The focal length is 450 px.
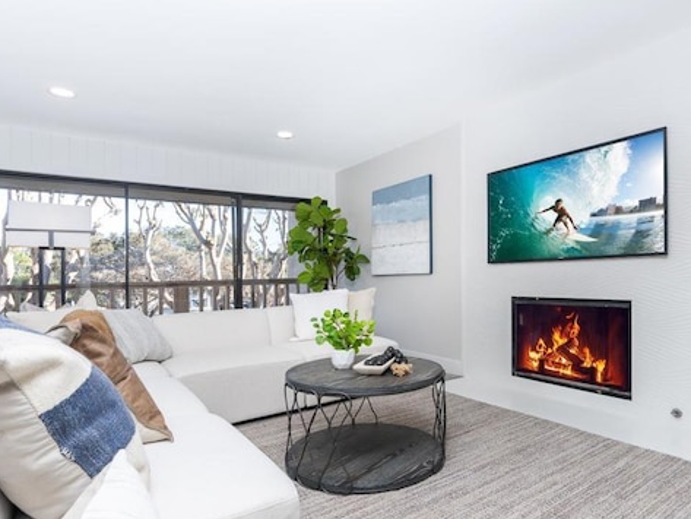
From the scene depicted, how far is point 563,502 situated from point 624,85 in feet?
8.04

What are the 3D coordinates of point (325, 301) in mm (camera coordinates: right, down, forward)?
(-160, 362, 3827)

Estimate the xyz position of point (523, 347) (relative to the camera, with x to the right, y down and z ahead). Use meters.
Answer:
(1.34, 0.66, 3.25)

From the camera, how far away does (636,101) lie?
266cm

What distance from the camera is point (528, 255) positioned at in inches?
127

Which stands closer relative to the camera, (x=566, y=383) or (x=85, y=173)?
(x=566, y=383)

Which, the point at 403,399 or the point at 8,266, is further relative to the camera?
the point at 8,266

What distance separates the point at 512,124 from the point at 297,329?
238cm

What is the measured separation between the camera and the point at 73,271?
4696 millimetres

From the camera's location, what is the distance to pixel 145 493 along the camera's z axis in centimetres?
69

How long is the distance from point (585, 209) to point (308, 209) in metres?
3.21

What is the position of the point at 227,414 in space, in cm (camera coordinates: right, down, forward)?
(-76, 101, 296)

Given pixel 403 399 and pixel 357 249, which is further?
pixel 357 249

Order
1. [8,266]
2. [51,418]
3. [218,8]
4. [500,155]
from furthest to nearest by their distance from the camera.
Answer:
[8,266] → [500,155] → [218,8] → [51,418]

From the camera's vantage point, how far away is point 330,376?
224 centimetres

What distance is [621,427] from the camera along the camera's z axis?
253 cm

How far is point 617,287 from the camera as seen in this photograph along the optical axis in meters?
2.69

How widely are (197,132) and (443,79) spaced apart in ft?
8.04

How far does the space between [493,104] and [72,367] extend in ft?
11.4

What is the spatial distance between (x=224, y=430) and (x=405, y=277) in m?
3.31

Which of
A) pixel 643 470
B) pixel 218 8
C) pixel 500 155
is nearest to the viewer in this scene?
pixel 643 470

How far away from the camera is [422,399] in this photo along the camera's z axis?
333 cm

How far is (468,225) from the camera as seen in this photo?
151 inches
